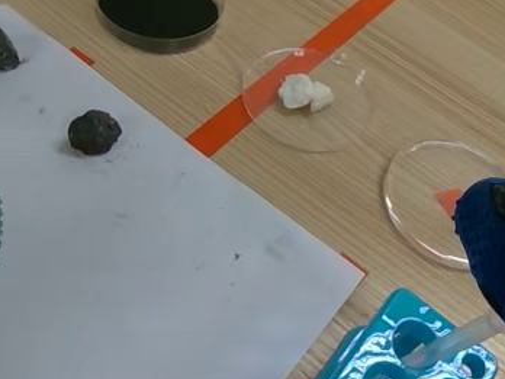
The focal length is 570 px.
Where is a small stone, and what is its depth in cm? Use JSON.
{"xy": [95, 131], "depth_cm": 31.0}
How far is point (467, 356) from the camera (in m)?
0.218
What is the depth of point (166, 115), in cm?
34.6
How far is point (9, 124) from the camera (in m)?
0.321
